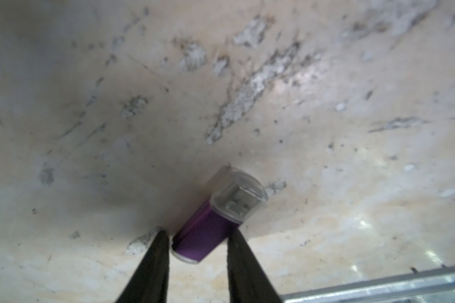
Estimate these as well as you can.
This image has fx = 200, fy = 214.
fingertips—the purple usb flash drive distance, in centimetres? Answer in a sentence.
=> Measured from the fingertips, the purple usb flash drive is 1.8 centimeters away.
